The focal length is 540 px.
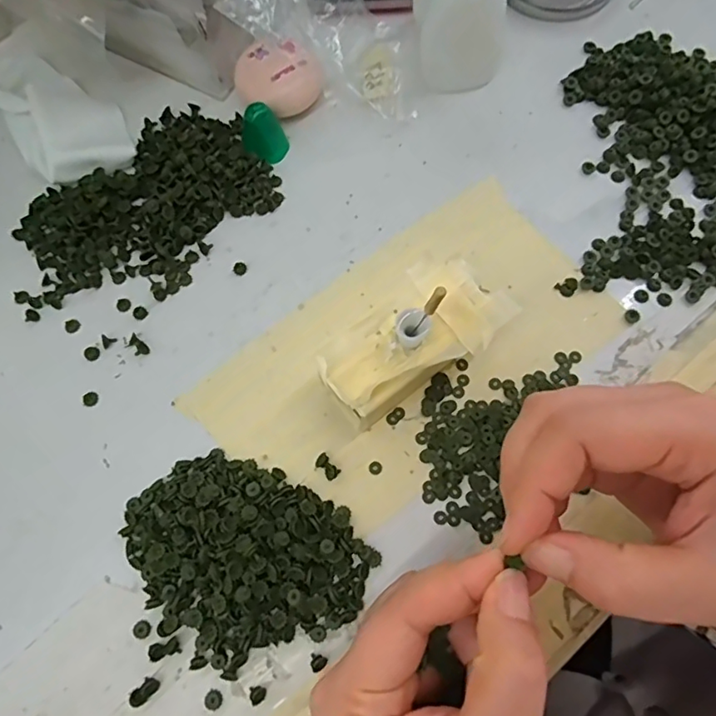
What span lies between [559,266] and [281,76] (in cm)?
17.9

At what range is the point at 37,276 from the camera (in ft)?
0.93

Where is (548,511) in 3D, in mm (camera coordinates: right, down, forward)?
(59, 47, 167)

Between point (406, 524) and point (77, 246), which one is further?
point (77, 246)

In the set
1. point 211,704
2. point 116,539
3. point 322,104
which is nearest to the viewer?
point 211,704

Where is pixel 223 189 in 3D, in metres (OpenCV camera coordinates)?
(-0.072, -0.091, 0.291)

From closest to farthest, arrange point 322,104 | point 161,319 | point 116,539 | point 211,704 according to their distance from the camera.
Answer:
point 211,704 < point 116,539 < point 161,319 < point 322,104

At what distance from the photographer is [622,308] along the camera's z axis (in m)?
0.27

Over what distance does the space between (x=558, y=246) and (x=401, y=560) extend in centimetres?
17.8

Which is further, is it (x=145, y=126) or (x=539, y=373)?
(x=145, y=126)

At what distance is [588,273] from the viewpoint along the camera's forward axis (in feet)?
0.91

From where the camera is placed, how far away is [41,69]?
321 mm

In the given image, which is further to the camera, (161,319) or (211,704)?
(161,319)

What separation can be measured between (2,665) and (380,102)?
33.1cm

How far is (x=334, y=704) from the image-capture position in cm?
17.3

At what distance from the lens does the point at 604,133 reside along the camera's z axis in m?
0.30

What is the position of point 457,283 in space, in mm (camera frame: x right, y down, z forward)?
(45, -33, 243)

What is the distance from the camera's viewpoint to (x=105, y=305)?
0.28 meters

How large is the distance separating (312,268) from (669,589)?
20.5 centimetres

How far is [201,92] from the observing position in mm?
317

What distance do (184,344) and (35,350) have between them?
0.247 feet

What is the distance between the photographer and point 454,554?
0.787 feet

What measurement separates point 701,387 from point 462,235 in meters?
0.14
